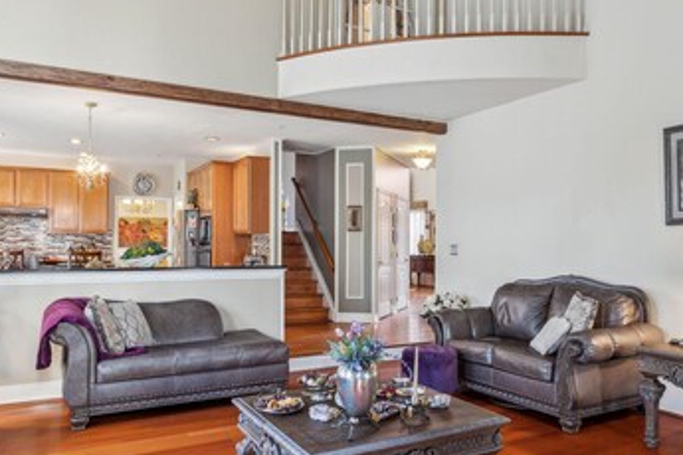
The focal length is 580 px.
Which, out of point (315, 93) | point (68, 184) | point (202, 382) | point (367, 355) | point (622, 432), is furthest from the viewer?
point (68, 184)

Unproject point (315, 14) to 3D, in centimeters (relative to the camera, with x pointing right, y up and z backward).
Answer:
(-24, 225, -627)

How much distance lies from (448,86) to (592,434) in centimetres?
319

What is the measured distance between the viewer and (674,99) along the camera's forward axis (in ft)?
13.8

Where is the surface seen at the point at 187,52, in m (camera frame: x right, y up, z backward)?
(-1.40, 1.62, -5.59)

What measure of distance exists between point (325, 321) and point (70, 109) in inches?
160

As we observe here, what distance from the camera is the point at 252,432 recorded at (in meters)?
2.83

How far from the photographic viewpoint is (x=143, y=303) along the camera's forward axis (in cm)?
517

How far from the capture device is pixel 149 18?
17.8 feet

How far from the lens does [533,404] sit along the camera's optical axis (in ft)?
13.3

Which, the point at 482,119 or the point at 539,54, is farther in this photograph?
the point at 482,119

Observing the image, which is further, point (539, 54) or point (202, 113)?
point (202, 113)

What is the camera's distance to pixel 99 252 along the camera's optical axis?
985 centimetres

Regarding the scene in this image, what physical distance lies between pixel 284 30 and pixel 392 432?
15.1 ft

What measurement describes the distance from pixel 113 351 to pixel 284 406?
6.87ft

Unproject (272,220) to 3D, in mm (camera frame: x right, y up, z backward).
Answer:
(-857, 82, -7596)

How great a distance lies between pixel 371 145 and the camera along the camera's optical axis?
26.6 feet

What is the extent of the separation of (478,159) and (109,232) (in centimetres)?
657

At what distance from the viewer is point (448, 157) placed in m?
6.90

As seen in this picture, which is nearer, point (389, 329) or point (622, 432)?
point (622, 432)

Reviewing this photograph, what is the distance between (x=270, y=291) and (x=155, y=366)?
5.66 feet

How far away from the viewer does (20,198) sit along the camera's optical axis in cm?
939

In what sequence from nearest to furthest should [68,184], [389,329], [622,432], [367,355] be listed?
[367,355], [622,432], [389,329], [68,184]
